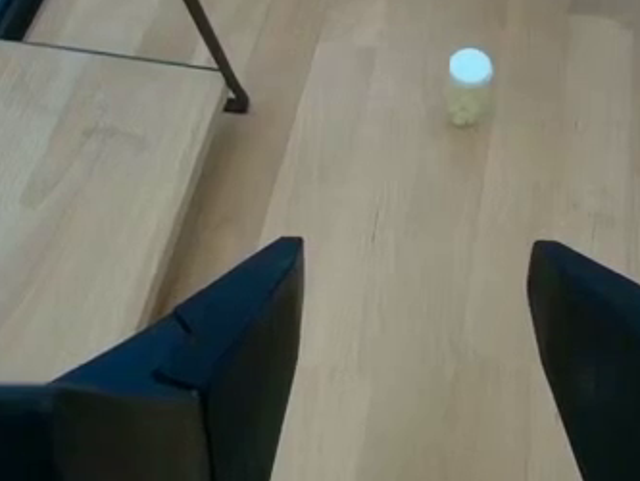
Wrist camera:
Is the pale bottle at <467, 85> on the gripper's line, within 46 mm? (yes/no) no
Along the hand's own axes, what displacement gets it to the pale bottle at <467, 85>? right by 55 mm, down by 33 mm, forward by 289 mm
